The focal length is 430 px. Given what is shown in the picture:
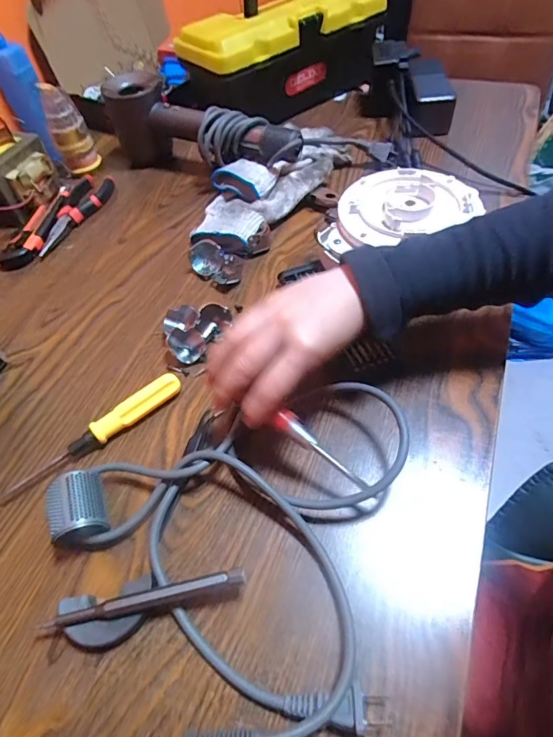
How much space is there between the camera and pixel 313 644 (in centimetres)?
27.4

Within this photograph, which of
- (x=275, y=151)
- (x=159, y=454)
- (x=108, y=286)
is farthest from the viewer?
(x=275, y=151)

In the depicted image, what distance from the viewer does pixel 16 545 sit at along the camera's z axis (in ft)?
1.056

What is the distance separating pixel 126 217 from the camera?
1.833 ft

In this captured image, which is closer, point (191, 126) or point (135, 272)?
point (135, 272)

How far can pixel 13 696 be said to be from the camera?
267 mm

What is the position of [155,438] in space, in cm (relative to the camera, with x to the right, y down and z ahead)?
(-10.3, 5.9, 36.7)

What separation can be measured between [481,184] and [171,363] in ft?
1.441

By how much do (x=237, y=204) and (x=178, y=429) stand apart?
30.0 centimetres

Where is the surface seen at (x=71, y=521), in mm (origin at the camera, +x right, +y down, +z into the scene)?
(-138, 103, 292)

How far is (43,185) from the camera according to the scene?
554mm

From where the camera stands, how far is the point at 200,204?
1.849 ft

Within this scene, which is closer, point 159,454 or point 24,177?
point 159,454

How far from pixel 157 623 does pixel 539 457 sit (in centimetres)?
107.0

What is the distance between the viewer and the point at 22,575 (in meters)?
0.310

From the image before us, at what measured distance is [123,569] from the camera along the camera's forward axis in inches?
12.09

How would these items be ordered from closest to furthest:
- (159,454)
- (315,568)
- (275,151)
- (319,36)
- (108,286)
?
(315,568) < (159,454) < (108,286) < (275,151) < (319,36)

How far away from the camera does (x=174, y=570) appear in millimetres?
307

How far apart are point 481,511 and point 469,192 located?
0.303 meters

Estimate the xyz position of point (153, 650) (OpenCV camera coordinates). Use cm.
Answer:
(-7.9, 18.0, 27.7)

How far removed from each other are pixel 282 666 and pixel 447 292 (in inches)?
10.62

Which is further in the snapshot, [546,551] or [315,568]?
[546,551]

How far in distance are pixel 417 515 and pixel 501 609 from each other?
21.7cm
